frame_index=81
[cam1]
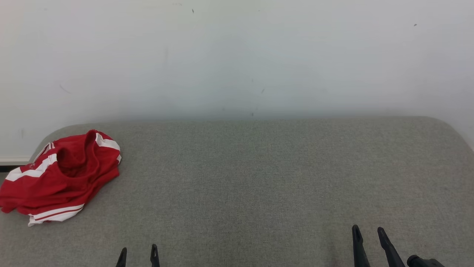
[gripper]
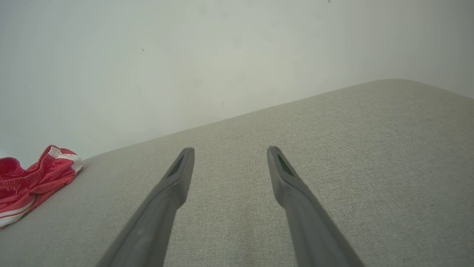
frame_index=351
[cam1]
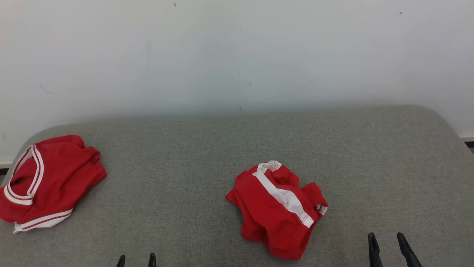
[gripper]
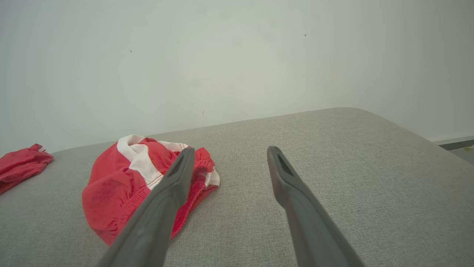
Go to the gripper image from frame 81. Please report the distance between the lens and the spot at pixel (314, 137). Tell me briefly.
The camera is 29.2 centimetres from the spot at pixel (314, 137).
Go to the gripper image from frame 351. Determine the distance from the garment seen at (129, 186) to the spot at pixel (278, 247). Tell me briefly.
Looks like 18.1 centimetres.
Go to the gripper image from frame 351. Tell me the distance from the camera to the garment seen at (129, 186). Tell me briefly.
About 20.6 centimetres from the camera.
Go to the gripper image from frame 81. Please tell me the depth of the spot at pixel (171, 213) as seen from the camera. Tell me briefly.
7.8 centimetres or so.
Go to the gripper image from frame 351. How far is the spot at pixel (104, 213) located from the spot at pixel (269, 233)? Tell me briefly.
It comes to 18.8 centimetres.
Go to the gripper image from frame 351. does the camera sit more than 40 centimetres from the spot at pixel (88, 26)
yes
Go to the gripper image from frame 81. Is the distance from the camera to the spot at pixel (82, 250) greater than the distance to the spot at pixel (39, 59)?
no
